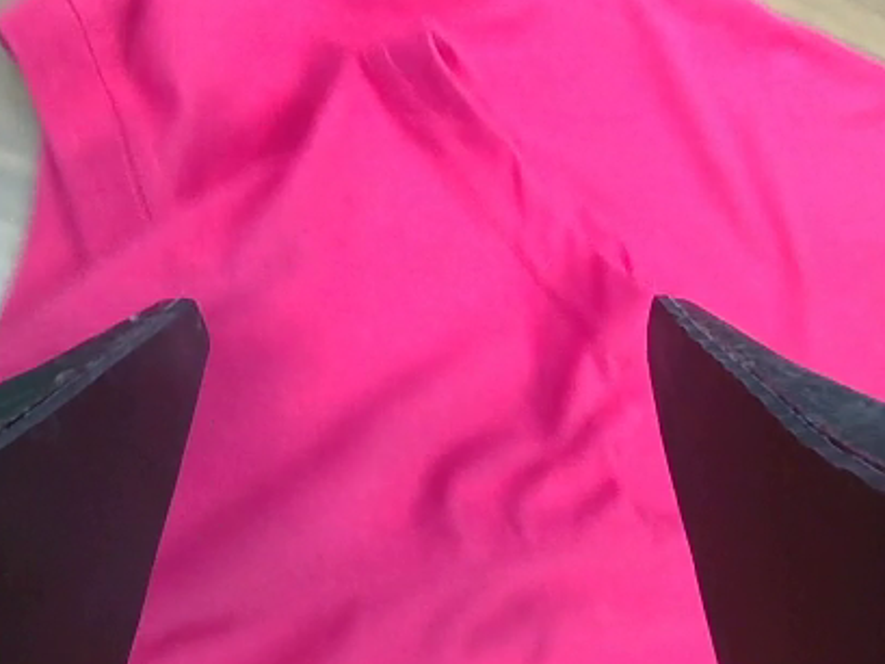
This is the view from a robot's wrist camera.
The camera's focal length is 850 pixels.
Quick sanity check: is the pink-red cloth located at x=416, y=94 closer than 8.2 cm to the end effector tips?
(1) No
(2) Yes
(1) No
